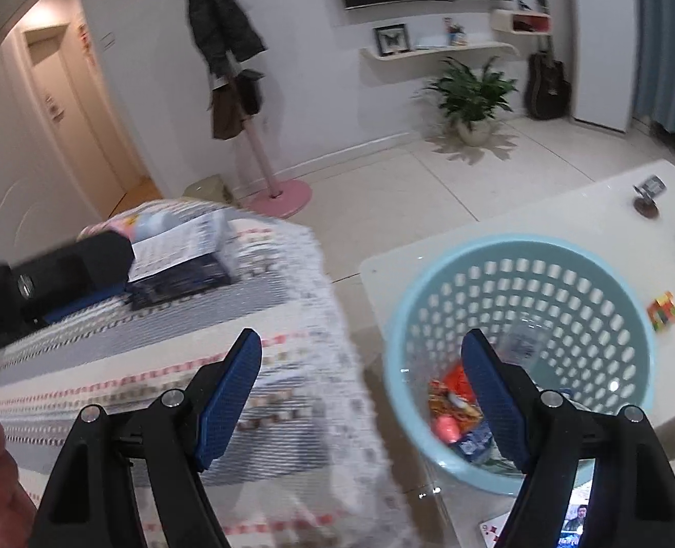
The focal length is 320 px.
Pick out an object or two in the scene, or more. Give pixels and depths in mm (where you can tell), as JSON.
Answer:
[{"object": "phone stand", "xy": [648, 194]}, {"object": "colour cube", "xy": [666, 312]}, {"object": "coat stand", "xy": [283, 199], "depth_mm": 1668}, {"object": "light blue perforated basket", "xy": [586, 260], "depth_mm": 260}, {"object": "potted plant", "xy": [473, 96], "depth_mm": 1344}, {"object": "cover", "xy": [170, 364], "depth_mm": 219}]

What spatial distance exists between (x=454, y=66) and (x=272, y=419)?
6.244ft

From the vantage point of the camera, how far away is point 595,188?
652 millimetres

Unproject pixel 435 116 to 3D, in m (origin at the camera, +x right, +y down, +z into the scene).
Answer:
(0.605, -0.991, 1.740)

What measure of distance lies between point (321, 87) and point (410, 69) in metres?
0.532

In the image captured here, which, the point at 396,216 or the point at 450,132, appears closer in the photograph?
the point at 396,216

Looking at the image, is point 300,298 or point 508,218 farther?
point 508,218

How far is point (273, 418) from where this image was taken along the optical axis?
0.580ft

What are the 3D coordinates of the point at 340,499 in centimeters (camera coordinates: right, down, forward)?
(-0.1, 12.2, 13.9)

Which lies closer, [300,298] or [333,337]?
[333,337]

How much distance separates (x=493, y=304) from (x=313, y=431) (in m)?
0.301

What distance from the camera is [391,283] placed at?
636 millimetres

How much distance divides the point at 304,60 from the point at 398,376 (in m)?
1.674

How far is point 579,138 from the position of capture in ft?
4.889

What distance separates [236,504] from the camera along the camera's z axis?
143 millimetres

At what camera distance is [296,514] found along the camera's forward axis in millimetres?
135

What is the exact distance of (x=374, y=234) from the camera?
135.2 cm

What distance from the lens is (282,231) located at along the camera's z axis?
30.5cm
